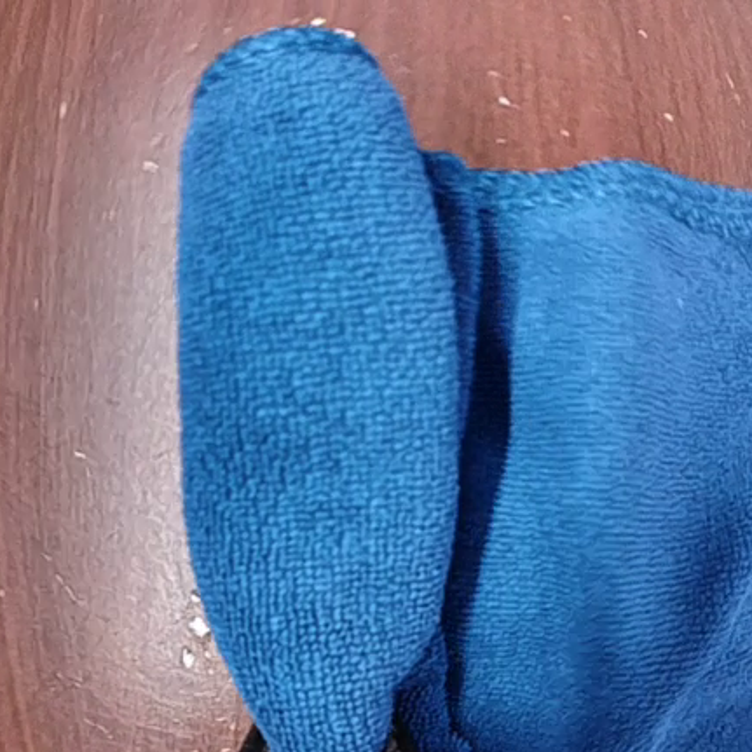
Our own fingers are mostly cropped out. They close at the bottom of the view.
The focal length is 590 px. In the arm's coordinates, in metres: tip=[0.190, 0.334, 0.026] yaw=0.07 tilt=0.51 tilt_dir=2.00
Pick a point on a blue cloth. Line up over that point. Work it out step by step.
Blue cloth: at (527, 431)
Going straight down, the gripper lands at: (330, 732)
Error right in the picture ≈ 0.033 m
Error up in the picture ≈ 0.051 m
Picture right, in the arm's axes = (cos(yaw), sin(yaw)) = (cos(0.07), sin(0.07)) = (0.998, 0.070)
Picture up, in the arm's axes = (-sin(yaw), cos(yaw)) = (-0.070, 0.998)
Move = error right × picture right + error up × picture up = 0.033 × (0.998, 0.070) + 0.051 × (-0.070, 0.998) = (0.029, 0.053) m
Target = tip + move = (0.190, 0.334) + (0.029, 0.053) = (0.219, 0.387) m
Distance to move = √(0.029² + 0.053²) = 0.060 m
Lined up already (within 0.02 m)? 0.060 ≥ 0.02, so no
